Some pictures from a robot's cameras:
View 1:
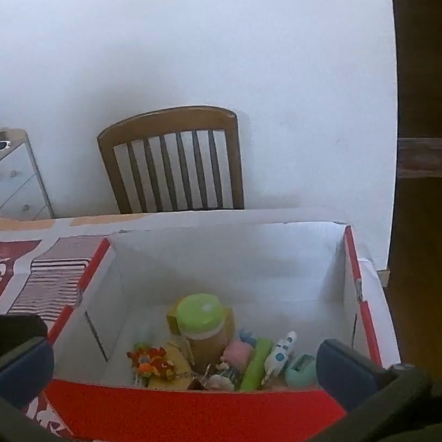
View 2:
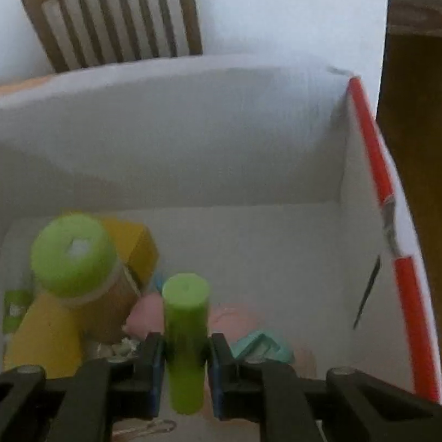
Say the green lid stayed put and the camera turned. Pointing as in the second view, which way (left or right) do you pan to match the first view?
Left
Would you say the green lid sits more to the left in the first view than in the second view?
No
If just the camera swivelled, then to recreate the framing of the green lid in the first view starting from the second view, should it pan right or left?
Left
